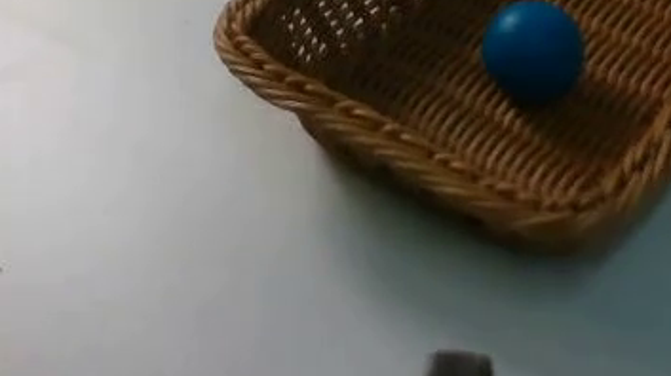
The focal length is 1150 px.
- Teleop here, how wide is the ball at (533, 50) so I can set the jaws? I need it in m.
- 0.045 meters
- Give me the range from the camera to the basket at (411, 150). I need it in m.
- 0.423 meters
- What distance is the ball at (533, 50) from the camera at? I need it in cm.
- 48.0 centimeters
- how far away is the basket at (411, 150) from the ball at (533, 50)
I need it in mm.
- 84 millimeters
